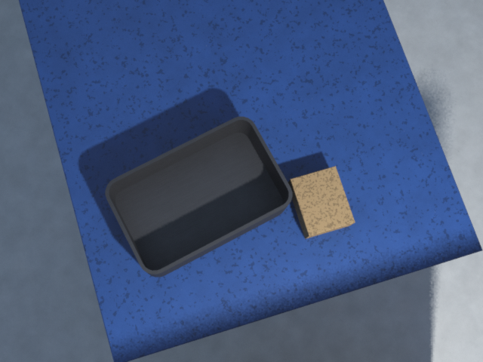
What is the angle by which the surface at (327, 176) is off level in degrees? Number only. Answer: 0
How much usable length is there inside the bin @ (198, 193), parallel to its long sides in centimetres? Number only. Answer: 28
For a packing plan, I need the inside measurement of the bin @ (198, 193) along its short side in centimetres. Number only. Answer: 17
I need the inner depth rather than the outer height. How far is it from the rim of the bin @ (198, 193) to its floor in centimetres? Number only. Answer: 8
